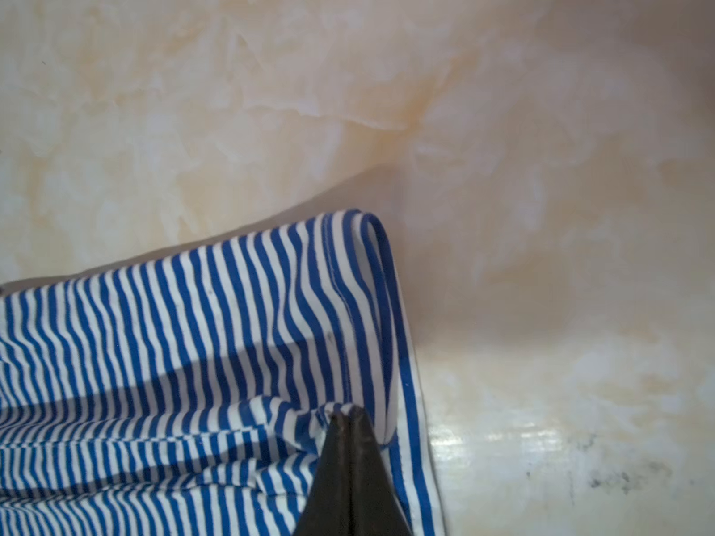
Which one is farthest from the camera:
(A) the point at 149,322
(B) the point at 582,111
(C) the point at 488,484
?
(A) the point at 149,322

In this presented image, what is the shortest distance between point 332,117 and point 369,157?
2.2 centimetres

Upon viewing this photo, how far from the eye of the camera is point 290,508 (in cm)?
14.0

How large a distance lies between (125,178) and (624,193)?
0.703ft

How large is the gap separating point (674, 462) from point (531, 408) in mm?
48

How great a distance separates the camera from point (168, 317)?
14.6 cm

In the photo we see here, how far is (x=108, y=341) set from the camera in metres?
0.154

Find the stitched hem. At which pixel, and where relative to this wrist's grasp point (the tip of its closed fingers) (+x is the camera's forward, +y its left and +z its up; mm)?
[378, 278], offset (23, -11, 43)

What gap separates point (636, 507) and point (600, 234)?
9.5 centimetres

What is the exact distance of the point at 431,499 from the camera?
129 millimetres

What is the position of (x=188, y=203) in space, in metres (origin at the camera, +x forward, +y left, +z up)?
(0.141, 0.081, 0.029)

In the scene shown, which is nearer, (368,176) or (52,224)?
(368,176)

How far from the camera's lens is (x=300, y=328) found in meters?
0.132

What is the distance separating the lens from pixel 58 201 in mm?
158

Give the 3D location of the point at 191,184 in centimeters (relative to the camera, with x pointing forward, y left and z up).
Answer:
(14.0, 8.0, 3.7)

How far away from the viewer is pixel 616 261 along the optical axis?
0.108 metres

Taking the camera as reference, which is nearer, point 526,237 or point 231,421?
point 526,237

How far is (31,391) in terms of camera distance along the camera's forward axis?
17.0cm
